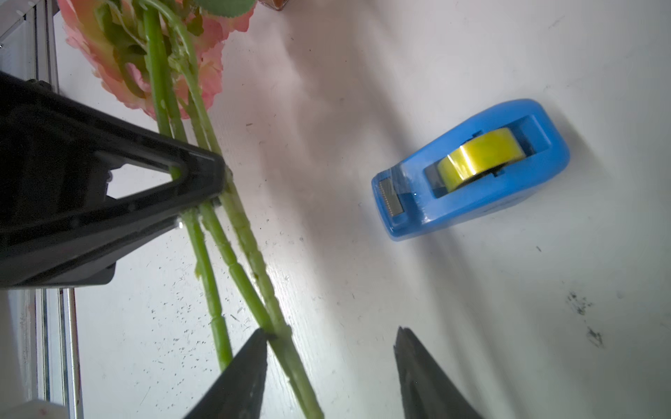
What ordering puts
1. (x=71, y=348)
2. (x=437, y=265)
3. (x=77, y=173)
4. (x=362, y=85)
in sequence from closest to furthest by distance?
(x=77, y=173)
(x=437, y=265)
(x=362, y=85)
(x=71, y=348)

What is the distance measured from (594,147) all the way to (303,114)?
24.2cm

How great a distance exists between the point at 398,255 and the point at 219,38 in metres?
0.190

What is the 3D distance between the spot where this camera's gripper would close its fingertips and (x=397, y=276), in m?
0.111

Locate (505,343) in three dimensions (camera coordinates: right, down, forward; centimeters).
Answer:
(12.2, 9.0, 16.6)

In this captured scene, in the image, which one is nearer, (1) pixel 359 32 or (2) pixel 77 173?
(2) pixel 77 173

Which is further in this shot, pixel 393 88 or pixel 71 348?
pixel 71 348

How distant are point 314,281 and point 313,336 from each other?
4.2cm

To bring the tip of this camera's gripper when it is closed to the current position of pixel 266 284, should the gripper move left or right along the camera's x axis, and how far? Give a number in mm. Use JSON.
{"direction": "left", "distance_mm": 27}

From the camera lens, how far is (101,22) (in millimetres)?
118

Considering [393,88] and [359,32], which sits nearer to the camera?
[393,88]

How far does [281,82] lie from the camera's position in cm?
26.1

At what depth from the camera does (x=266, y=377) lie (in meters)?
0.207

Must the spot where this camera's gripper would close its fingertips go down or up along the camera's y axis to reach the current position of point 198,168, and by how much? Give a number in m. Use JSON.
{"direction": "up", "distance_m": 0.065}

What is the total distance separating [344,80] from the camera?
24.0 cm

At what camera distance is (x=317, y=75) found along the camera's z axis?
0.822 feet

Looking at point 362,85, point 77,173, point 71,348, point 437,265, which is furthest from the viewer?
point 71,348

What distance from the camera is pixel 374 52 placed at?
0.237 meters

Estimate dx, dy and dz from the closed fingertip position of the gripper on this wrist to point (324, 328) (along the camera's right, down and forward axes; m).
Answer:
(-0.008, 0.046, 0.106)

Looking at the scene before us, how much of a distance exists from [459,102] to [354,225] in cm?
13.6

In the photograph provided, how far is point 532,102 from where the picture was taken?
14.5cm

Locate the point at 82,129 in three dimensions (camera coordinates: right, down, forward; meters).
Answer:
(-0.095, -0.027, 0.088)

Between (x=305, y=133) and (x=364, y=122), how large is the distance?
60 mm

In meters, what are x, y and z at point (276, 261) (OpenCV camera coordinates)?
(-0.054, 0.049, 0.224)

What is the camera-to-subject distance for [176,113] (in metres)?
0.105

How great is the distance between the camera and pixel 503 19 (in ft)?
0.682

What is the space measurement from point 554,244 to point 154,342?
37.0 cm
